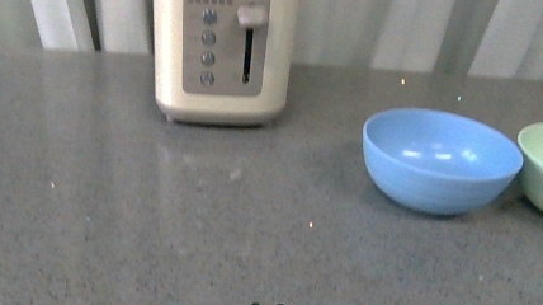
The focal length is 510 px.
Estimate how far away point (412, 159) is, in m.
0.493
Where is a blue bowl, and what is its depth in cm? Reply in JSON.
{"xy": [439, 163], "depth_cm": 48.7}
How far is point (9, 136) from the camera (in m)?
0.540
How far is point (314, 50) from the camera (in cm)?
76.3
